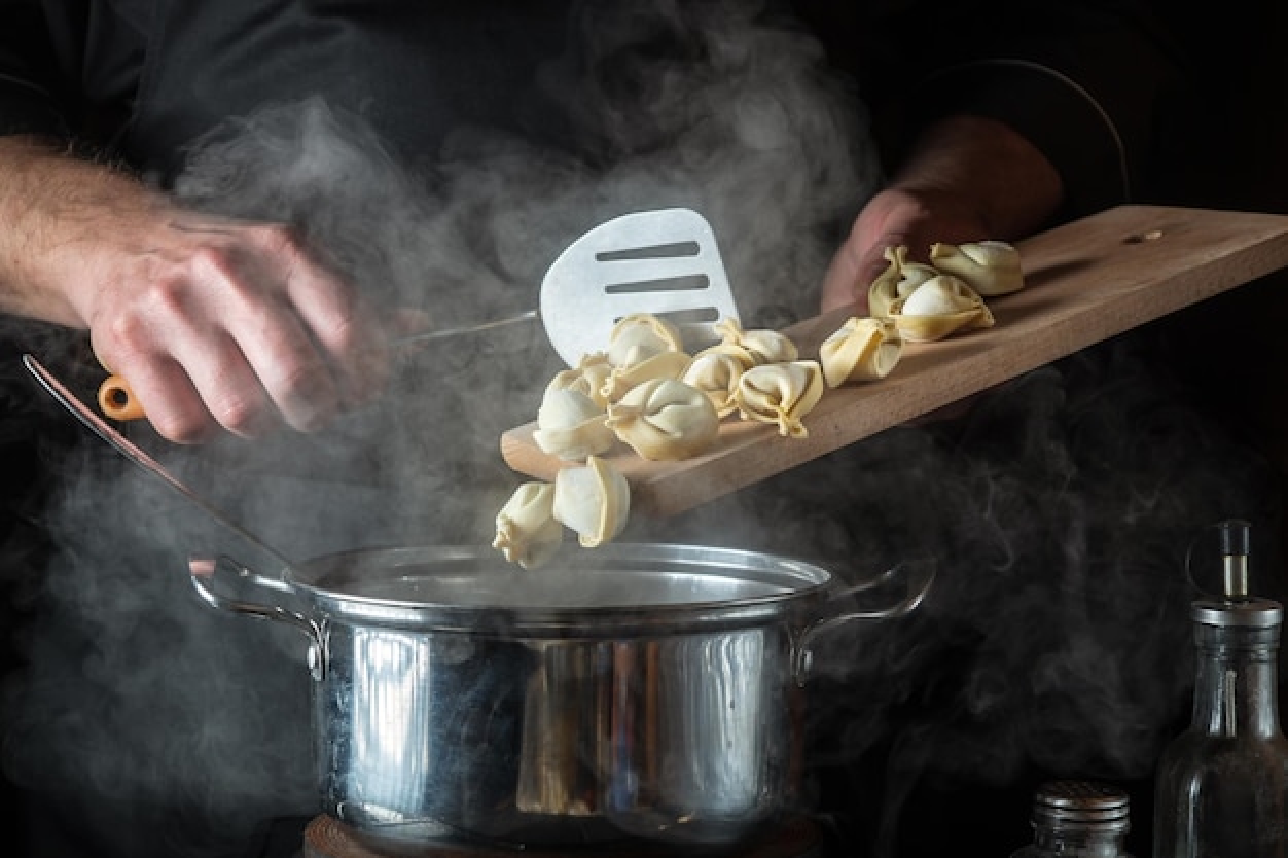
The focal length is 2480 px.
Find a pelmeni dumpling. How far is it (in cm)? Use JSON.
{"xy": [665, 420], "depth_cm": 100.3}
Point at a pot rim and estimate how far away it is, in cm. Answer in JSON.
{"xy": [556, 605], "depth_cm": 99.0}
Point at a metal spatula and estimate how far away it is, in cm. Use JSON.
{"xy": [593, 295], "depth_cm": 112.8}
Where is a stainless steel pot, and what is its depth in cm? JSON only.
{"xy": [556, 688], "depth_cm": 87.8}
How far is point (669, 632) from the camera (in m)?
0.872
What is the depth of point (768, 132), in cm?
132.4
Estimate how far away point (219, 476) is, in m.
1.267
